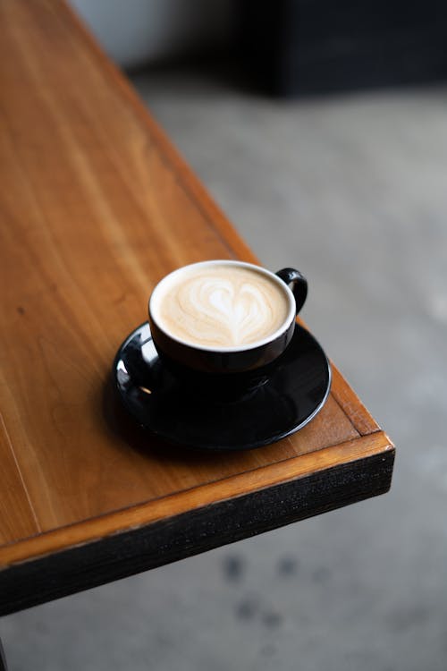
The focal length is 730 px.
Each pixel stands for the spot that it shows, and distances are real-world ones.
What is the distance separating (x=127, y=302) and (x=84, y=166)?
304 millimetres

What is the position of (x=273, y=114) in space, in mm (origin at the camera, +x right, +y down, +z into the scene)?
(159, -706, 2328)

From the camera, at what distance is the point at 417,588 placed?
108 cm

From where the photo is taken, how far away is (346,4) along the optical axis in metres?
2.22

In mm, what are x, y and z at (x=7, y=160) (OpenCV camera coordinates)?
(-287, -232, 965)

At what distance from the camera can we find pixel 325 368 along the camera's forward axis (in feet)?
2.02

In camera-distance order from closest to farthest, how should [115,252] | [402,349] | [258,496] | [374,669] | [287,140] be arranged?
[258,496] → [115,252] → [374,669] → [402,349] → [287,140]

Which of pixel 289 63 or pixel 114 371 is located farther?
pixel 289 63

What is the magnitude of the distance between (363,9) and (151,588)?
6.20 ft

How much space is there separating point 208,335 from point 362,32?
2.04 metres

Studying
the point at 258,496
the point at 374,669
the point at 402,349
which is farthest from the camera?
the point at 402,349

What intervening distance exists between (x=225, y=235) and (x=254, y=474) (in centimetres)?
35

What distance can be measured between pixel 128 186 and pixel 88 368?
1.13 feet

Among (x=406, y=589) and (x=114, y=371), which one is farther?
(x=406, y=589)

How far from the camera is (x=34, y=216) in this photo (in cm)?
86

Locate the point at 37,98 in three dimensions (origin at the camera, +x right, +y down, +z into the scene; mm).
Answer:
(-285, -363, 1115)

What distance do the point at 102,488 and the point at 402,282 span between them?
1.25m

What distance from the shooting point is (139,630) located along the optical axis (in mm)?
1022

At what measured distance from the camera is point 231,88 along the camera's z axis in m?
2.46

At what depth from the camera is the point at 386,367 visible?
145 cm

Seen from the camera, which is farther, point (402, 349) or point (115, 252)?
point (402, 349)

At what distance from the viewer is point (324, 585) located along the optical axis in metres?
1.08

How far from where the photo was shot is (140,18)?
97.6 inches
